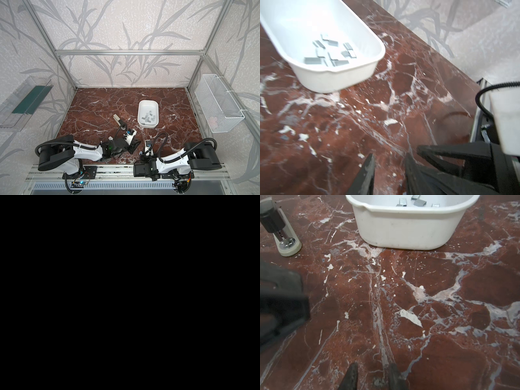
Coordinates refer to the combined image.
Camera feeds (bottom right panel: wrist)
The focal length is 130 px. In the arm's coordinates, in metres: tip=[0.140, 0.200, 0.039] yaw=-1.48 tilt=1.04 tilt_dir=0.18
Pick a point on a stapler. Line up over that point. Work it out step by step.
Stapler: at (277, 228)
Going straight down, the gripper lands at: (375, 373)
Offset right in the image ≈ -0.134 m
Offset up in the image ≈ 0.171 m
Image right, in the arm's axes = (cos(yaw), sin(yaw)) = (cos(-1.48), sin(-1.48)) = (0.091, -0.996)
Image up, in the arm's axes = (-sin(yaw), cos(yaw)) = (0.996, 0.091)
Move = offset right × image right + offset up × image up = -0.134 × (0.091, -0.996) + 0.171 × (0.996, 0.091) = (0.158, 0.149) m
Target = tip + move = (0.140, 0.200) + (0.158, 0.149) = (0.298, 0.349) m
Length of the move = √(0.158² + 0.149²) = 0.217 m
Lined up already (within 0.02 m)? 0.217 ≥ 0.02, so no
